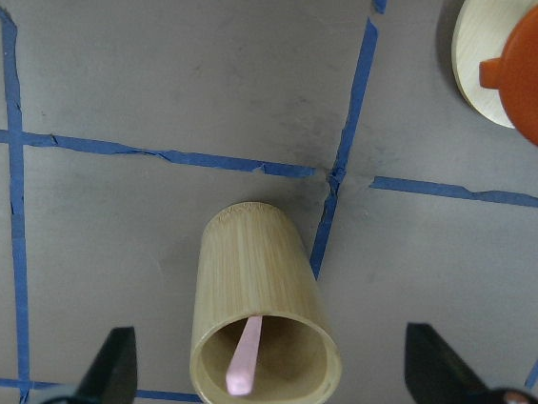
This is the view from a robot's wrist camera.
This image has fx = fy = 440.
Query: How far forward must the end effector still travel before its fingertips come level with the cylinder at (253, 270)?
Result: Around 3.7 in.
